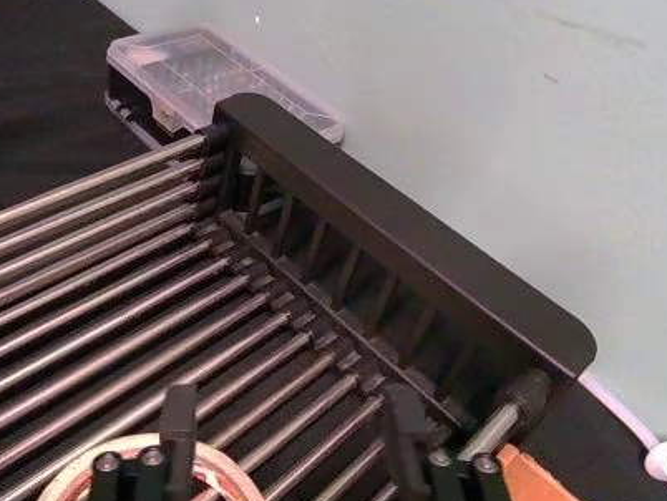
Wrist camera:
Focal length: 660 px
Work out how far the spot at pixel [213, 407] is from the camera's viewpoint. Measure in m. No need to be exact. That's 0.29m.
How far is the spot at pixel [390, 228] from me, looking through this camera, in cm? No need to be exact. About 29cm.
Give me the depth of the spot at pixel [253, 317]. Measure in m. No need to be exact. The depth is 0.34m.
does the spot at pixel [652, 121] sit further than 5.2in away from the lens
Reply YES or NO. YES
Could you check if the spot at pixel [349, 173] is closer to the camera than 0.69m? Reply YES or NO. YES
